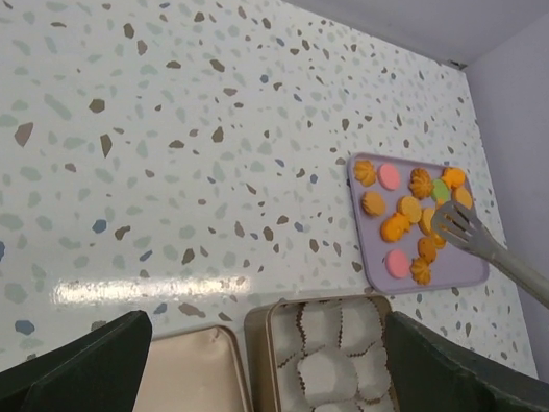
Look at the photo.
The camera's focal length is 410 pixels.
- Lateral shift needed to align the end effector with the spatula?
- Right by 20.4cm.
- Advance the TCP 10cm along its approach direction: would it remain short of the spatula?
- Yes.
